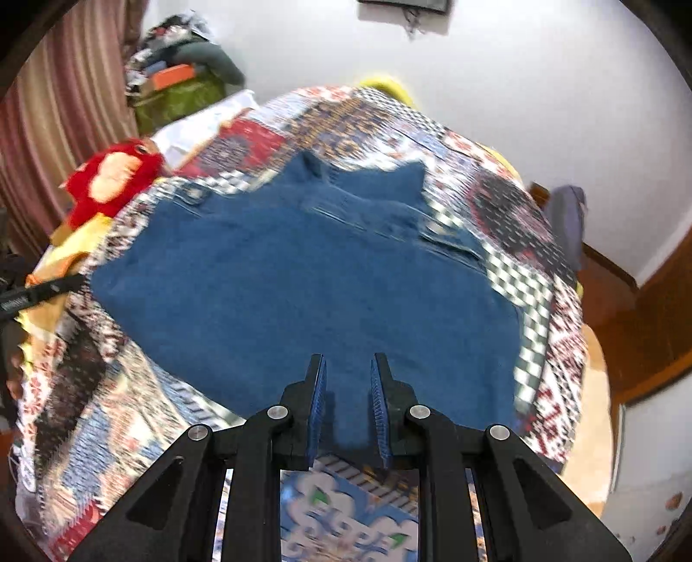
Relative to the camera, the spot at (446, 273) sits at a depth of 24 centimetres.
Out of the spot at (279, 117) and the spot at (220, 176), closest to the camera is the spot at (220, 176).
The nearer to the camera, of the spot at (241, 150) and the spot at (213, 215), is the spot at (213, 215).
The z-distance from the camera to the spot at (327, 71) is 102 centimetres.
Between the spot at (446, 273) and the spot at (279, 117), the distance is 50 centimetres.
Looking through the camera, the spot at (574, 300) is about 28 centimetres away.
